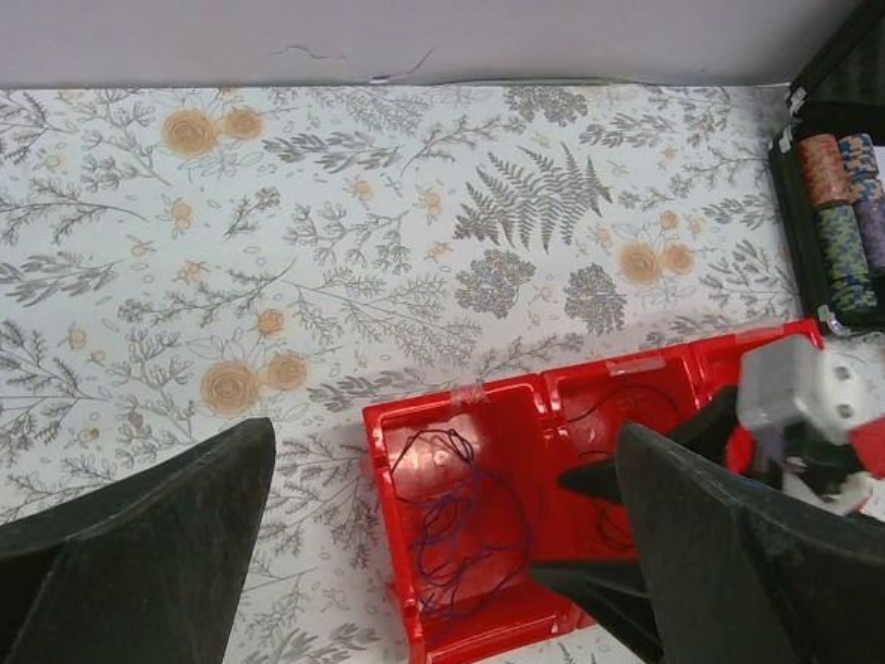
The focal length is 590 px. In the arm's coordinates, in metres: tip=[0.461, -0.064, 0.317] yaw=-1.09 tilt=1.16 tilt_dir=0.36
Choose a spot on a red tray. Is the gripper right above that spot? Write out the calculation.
Red tray: at (532, 426)
Where the gripper would land: (345, 492)
Offset right in the picture ≈ 0.116 m
Offset up in the picture ≈ 0.041 m
Picture right, in the arm's axes = (cos(yaw), sin(yaw)) = (cos(-1.09), sin(-1.09)) = (0.462, -0.887)
Picture up, in the arm's axes = (-sin(yaw), cos(yaw)) = (0.887, 0.462)
Move = offset right · picture right + offset up · picture up = 0.116 · (0.462, -0.887) + 0.041 · (0.887, 0.462) = (0.090, -0.084) m
Goal = tip + move = (0.461, -0.064) + (0.090, -0.084) = (0.551, -0.148) m
Distance to move = √(0.090² + (-0.084)²) = 0.123 m
Lined up (within 0.02 m)? 0.123 ≥ 0.02, so no
